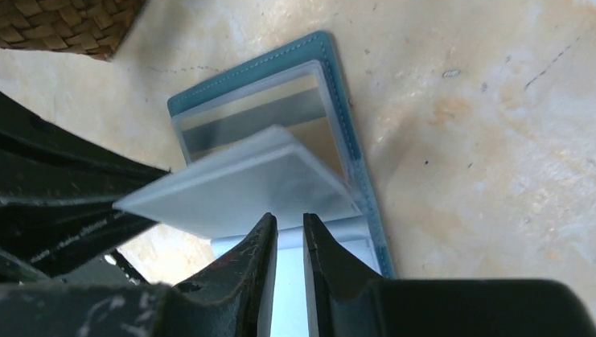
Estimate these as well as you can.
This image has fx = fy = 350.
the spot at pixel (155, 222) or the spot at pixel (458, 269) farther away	the spot at pixel (155, 222)
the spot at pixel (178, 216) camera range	16.6 cm
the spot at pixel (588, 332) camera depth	3.2 cm
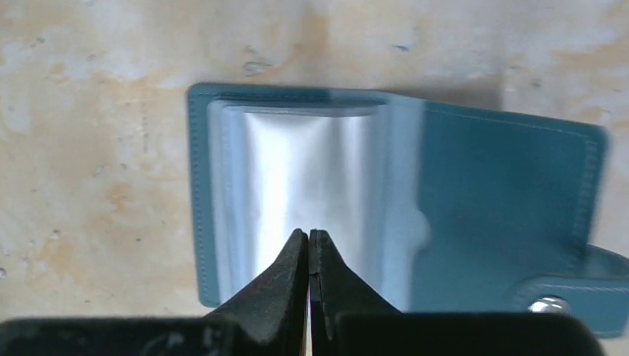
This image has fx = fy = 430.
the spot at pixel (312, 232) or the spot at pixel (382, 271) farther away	the spot at pixel (382, 271)
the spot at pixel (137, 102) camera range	17.9 cm
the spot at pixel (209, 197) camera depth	18.9 cm
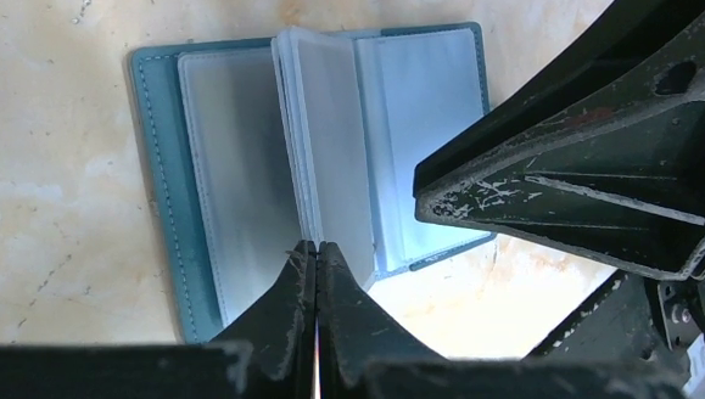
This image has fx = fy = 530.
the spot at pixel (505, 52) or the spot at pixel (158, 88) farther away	the spot at pixel (505, 52)
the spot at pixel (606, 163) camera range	15.1 cm
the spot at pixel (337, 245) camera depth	14.8 cm
